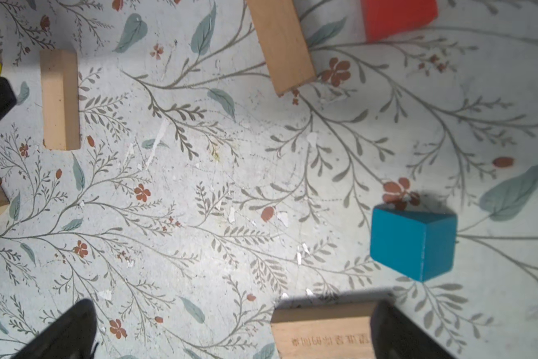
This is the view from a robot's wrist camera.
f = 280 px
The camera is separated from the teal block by 6 inches.
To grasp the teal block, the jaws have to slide right.
